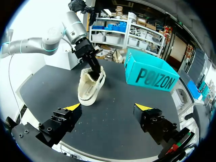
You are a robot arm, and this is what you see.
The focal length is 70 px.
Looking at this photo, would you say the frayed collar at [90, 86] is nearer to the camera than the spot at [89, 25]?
yes

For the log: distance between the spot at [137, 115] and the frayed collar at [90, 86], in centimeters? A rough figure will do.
That's roughly 29cm.

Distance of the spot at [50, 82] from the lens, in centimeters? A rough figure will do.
Somewhere near 36cm.

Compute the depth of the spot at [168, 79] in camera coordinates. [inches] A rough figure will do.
14in.

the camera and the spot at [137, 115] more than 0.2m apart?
no

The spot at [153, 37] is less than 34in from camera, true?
no

